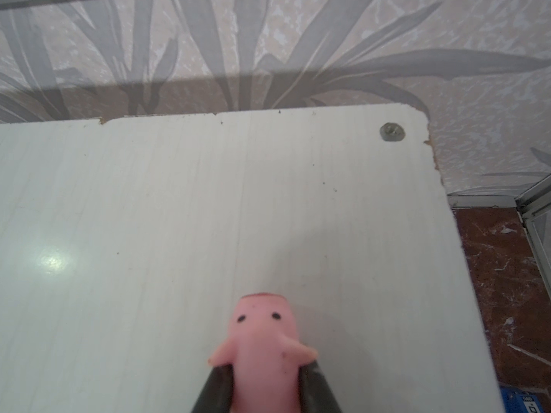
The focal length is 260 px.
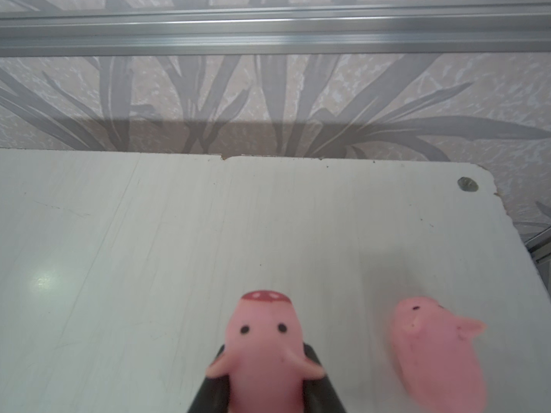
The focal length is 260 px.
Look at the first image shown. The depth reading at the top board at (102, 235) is 13 cm.
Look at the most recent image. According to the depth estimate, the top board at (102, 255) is 16 cm from the camera.
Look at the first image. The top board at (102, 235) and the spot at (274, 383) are 11 cm apart.
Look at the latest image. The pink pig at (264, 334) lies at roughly 8 cm from the camera.
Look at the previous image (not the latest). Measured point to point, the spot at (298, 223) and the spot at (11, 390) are 14 cm apart.
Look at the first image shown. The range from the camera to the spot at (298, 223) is 12 cm.
